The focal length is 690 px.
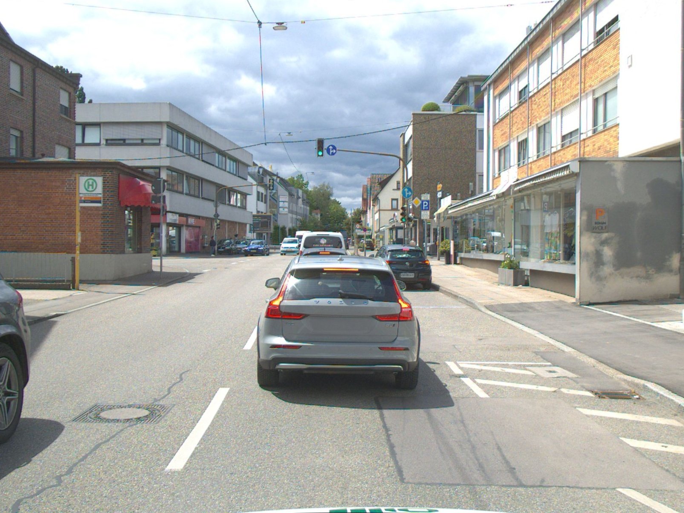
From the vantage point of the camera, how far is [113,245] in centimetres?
2574

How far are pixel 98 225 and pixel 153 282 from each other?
289 centimetres

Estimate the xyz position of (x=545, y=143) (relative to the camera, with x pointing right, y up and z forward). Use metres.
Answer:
(8.64, 4.54, 29.16)

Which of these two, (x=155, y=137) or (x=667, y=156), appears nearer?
(x=667, y=156)

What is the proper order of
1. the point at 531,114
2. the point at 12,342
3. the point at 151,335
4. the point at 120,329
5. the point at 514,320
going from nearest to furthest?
the point at 12,342 < the point at 151,335 < the point at 120,329 < the point at 514,320 < the point at 531,114

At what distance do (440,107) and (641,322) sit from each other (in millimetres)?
44477

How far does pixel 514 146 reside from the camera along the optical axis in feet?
111

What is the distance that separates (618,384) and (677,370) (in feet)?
3.57

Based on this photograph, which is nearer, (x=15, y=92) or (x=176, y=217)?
(x=15, y=92)

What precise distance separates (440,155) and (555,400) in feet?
159

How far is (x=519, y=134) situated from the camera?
108 feet

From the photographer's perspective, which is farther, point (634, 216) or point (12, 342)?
point (634, 216)

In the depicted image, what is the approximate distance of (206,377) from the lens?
8.45m

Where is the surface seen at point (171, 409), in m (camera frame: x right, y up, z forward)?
(-1.65, -1.42, 6.73)

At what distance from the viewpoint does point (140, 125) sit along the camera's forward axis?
59128mm

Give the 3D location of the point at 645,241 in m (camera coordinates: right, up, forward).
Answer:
(7.41, 0.34, 16.79)

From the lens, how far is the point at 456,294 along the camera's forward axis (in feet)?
66.7

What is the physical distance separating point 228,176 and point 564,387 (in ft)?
238

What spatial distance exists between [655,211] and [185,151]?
53313 millimetres

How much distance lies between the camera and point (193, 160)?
6487cm

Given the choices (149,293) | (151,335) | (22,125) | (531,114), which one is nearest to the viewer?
(151,335)

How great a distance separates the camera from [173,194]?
59.6 metres

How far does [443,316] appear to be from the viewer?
15681 millimetres
